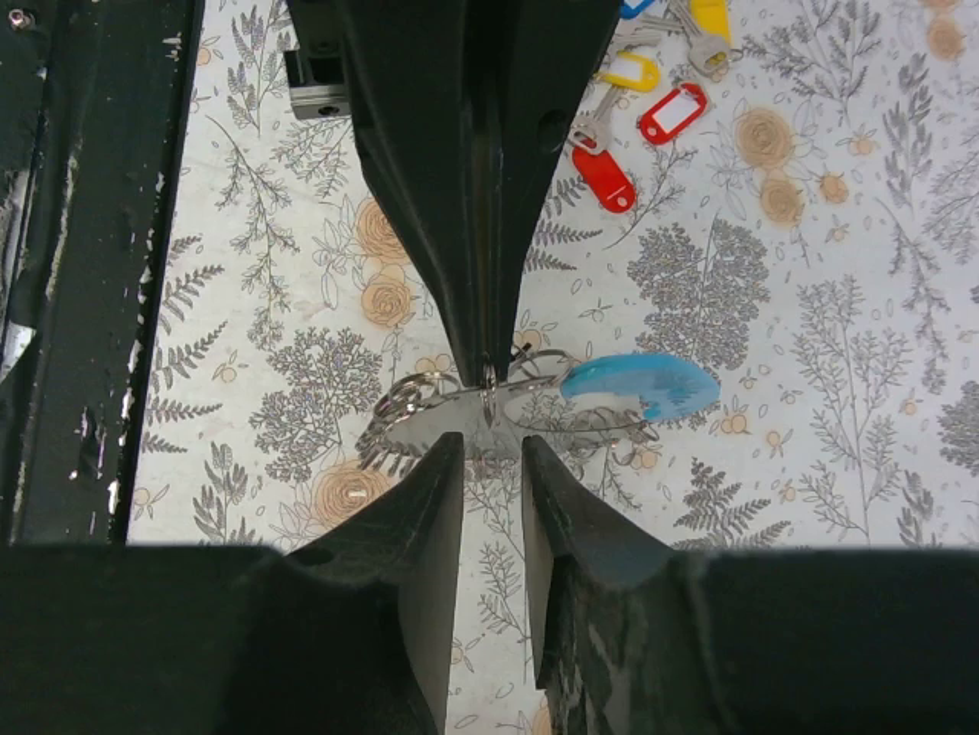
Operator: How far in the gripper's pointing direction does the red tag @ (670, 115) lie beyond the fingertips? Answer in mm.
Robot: 268 mm.
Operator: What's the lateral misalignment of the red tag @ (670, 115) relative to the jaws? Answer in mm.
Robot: 105 mm to the right.
